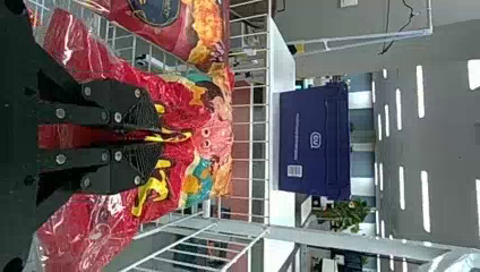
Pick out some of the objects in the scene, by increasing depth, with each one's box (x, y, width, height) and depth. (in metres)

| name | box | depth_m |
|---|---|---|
| dark blue box | [278, 83, 73, 118] | 1.135 |
| green potted plant | [312, 201, 58, 32] | 7.986 |

